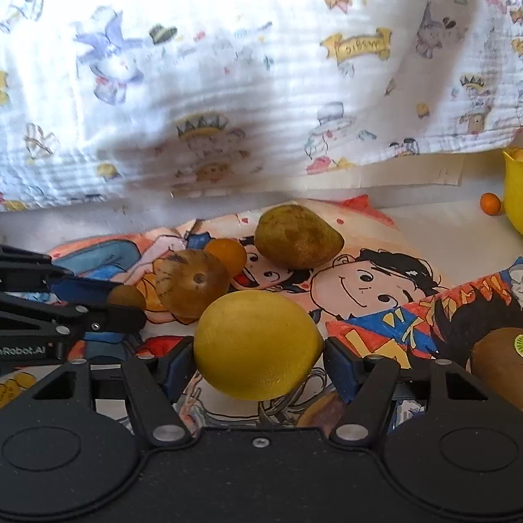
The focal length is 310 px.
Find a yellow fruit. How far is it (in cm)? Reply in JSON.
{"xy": [256, 346], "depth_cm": 11.5}
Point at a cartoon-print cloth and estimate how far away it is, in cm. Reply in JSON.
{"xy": [61, 91], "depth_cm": 16.2}
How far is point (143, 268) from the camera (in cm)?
26.2
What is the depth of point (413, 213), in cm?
34.8
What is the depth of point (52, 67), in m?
0.149
